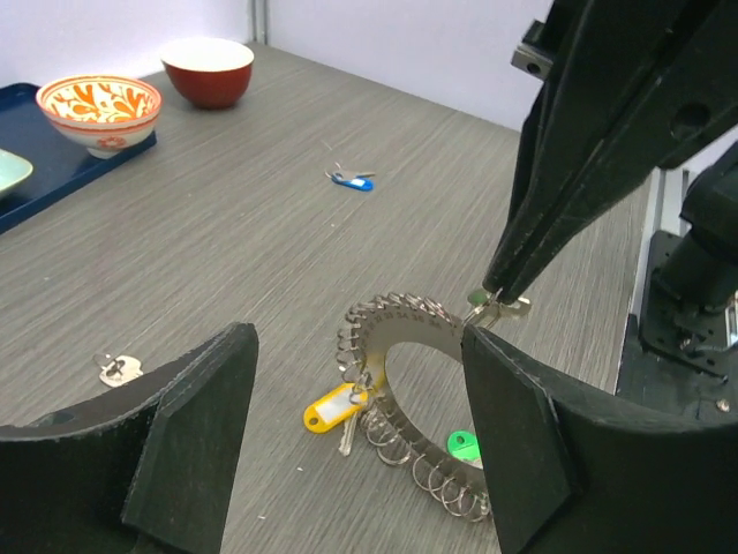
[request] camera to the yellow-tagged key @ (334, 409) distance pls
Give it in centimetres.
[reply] 30.3 cm
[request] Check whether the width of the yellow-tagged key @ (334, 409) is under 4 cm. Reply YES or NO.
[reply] YES
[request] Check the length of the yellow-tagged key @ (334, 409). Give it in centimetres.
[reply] 3.4 cm
